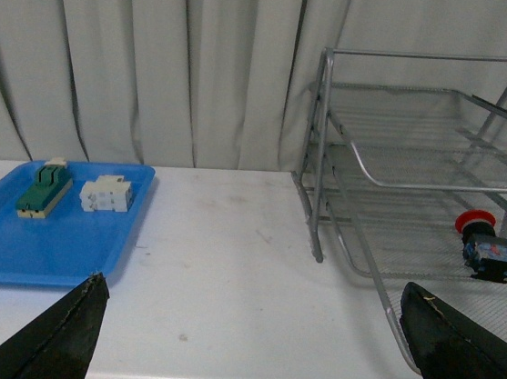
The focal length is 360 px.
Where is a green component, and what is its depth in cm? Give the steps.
Pixel: (44, 191)
Edge pixels: (22, 217), (66, 165)
Apparent size = √((66 - 22)² + (217 - 165)²) = 68 px
Physical size ≈ 11.3 cm
Depth = focal length × physical size / apparent size = 360 × 11.3 / 68 = 59.8 cm
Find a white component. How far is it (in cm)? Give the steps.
Pixel: (107, 196)
Edge pixels: (80, 192), (132, 194)
Apparent size = √((132 - 80)² + (194 - 192)²) = 52 px
Physical size ≈ 8.1 cm
Depth = focal length × physical size / apparent size = 360 × 8.1 / 52 = 56.1 cm
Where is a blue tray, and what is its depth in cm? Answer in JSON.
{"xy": [7, 243], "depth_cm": 53.2}
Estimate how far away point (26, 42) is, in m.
0.616
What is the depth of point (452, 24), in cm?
58.8
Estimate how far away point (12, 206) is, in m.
0.612
